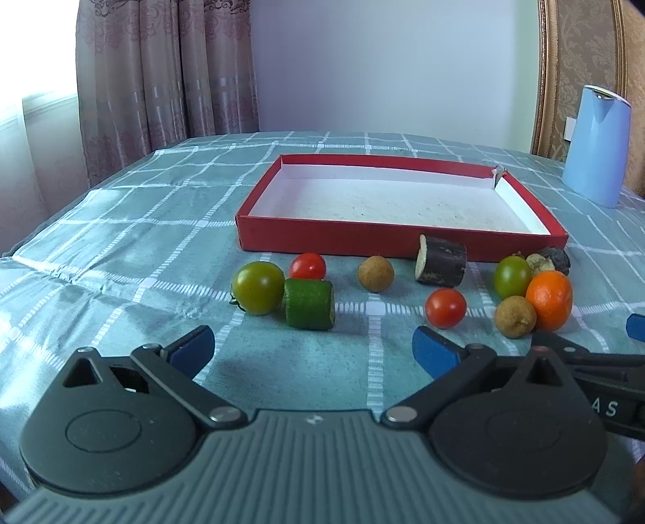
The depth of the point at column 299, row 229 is 240 millimetres.
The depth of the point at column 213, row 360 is 159 millimetres.
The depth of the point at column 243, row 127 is 1338 millimetres.
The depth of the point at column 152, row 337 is 169 millimetres.
